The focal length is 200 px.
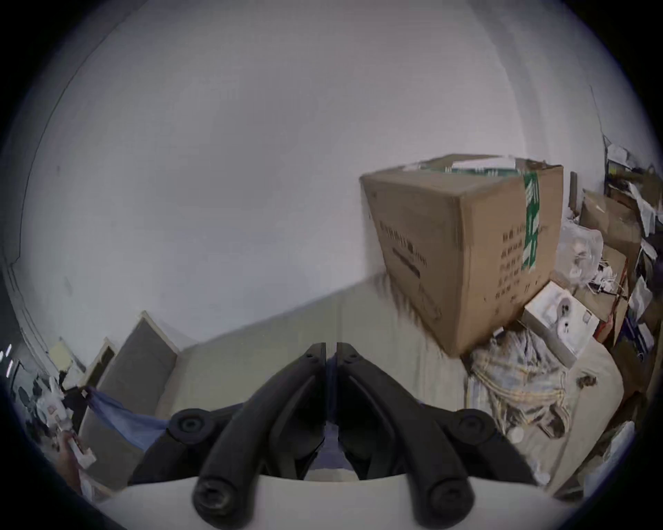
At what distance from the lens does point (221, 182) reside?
28.41 inches

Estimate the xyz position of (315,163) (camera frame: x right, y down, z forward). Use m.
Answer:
(-0.066, -0.436, 0.762)

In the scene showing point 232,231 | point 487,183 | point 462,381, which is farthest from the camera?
point 232,231

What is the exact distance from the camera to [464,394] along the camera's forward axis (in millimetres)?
384

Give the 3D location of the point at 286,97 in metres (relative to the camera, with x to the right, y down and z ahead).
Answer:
(-0.189, -0.702, 0.608)

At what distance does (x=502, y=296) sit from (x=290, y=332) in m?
0.854

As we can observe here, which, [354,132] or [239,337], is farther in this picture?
[239,337]

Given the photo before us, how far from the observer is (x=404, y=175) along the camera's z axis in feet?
1.928

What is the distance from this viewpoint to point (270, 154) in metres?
0.714

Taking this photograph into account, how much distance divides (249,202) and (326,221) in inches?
14.20

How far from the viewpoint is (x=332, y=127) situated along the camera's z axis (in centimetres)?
70.0

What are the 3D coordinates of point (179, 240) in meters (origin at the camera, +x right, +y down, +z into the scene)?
(-0.760, -0.123, 0.783)

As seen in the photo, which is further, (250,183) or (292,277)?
(292,277)

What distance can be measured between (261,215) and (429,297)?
2.434 ft

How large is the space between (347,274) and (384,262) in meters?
0.205

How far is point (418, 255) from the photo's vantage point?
552 mm

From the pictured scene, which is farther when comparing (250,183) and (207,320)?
(207,320)

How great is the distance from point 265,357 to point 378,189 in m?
0.844

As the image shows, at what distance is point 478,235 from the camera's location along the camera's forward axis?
12.45 inches

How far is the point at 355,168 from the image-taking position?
797 mm

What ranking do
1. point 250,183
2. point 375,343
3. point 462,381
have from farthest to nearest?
point 250,183, point 375,343, point 462,381

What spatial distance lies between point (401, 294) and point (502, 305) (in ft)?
1.492

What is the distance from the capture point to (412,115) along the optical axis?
69.6 centimetres
